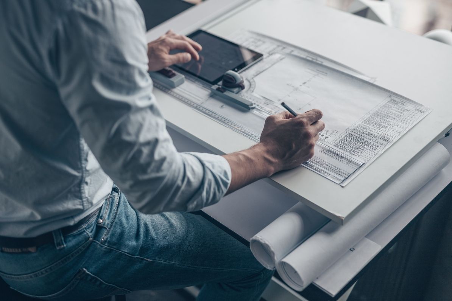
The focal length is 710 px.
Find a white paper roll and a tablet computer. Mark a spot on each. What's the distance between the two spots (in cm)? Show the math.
White paper roll: at (359, 224), depth ≈ 149.8 cm
Tablet computer: at (218, 58), depth ≈ 187.8 cm
Difference in the image plane ≈ 50.0 cm
Depth difference = 187.8 - 149.8 = 38.0 cm
Distance = √(difference in the image plane² + depth difference²) = √(50.0² + 38.0²) = 62.8 cm
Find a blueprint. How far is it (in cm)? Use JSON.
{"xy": [305, 91], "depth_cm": 173.6}
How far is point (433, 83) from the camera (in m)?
1.744
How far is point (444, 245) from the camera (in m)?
1.868
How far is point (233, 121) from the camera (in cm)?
169.1
